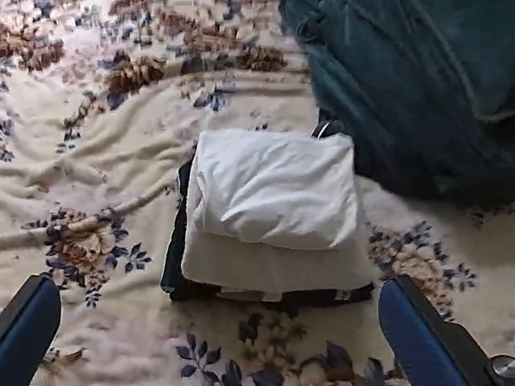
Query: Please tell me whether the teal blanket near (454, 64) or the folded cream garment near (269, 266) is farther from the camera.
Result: The teal blanket.
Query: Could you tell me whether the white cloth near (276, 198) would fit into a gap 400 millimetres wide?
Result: Yes.
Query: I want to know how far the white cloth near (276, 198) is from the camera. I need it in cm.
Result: 56.3 centimetres.
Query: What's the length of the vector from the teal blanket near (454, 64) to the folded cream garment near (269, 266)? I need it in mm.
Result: 540 millimetres.
